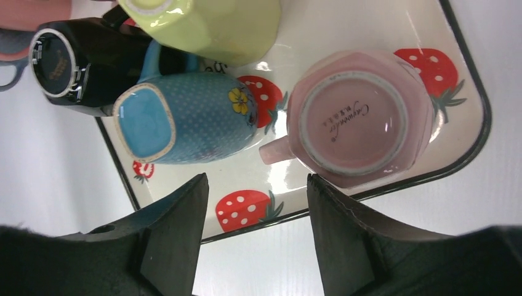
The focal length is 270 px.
[request] In which direction and by how much should the end effector translate sideways to align with the black mug at (87, 52)? I need it in metres. No need to be exact.
[reply] left 0.12 metres
[request] In which direction and by how much should the end effector translate sideways to align with the blue dotted mug at (185, 114)? I need it in metres. No need to be exact.
[reply] left 0.05 metres
[request] In which direction and by how much should the end effector translate sideways to align with the pale pink faceted mug at (359, 118)? I need it in metres. No need to be exact.
[reply] right 0.05 metres
[request] How far ahead of the fingertips, in the direction they point, is the pale pink faceted mug at (359, 118)? I need it in metres. No need to be exact.
[reply] roughly 0.01 metres
[request] Estimate how far from the lens the black mug at (87, 52) is. I need it in metres. No need to be exact.
[reply] roughly 0.18 metres
[request] What is the projected distance from the fingertips to the blue dotted mug at (185, 114) along the approach direction? I need it in metres. No need to be exact.
[reply] roughly 0.05 metres
